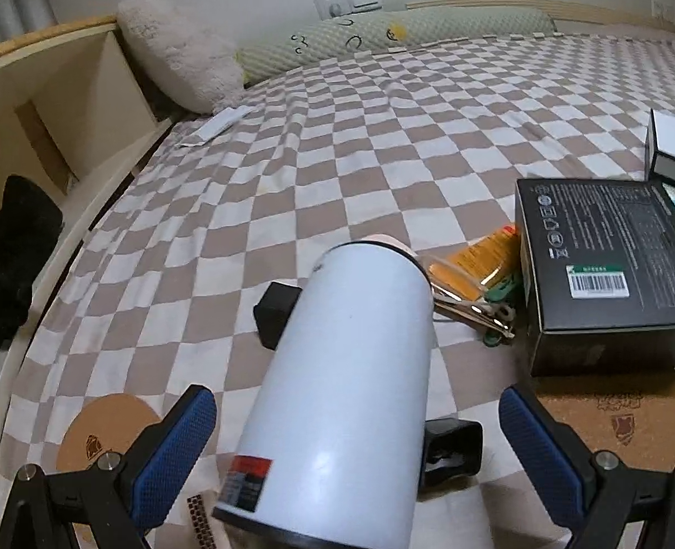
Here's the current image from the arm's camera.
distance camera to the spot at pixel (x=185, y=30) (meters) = 0.483
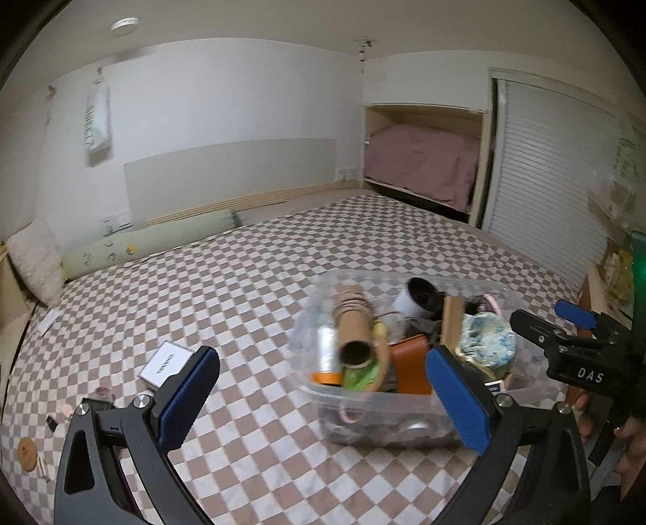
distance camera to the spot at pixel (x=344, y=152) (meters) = 1.400
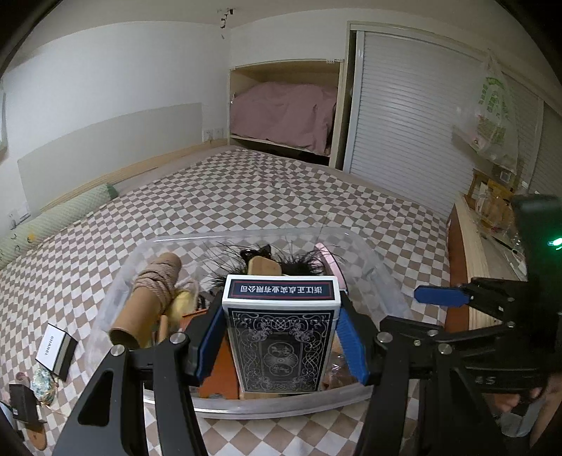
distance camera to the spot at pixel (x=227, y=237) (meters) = 0.330
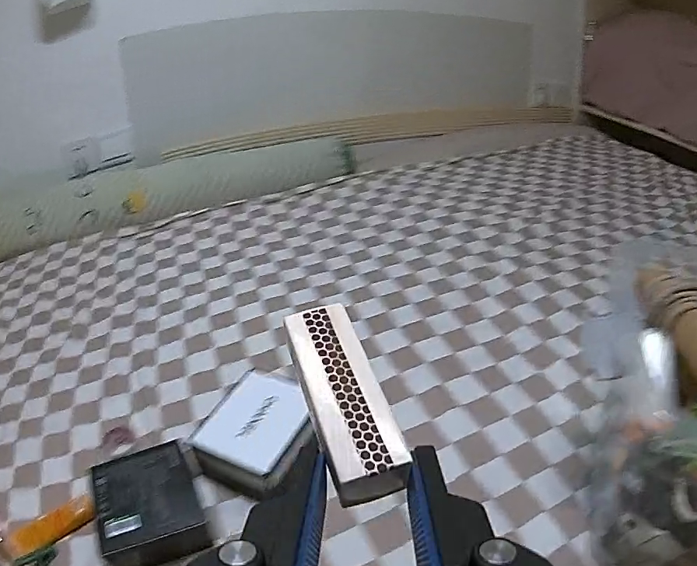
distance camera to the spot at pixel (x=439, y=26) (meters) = 1.160
